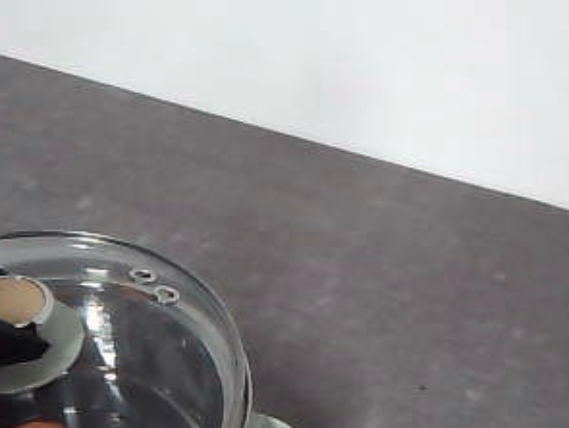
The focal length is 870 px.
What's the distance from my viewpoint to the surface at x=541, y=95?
I'd estimate 81.5 cm.

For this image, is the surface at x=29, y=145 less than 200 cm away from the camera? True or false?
True

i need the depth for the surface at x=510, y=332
72.6 cm or so.

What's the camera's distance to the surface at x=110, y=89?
Depth: 101.6 cm.

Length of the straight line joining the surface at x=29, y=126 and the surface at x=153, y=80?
roughly 14.4 cm

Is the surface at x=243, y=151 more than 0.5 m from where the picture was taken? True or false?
True

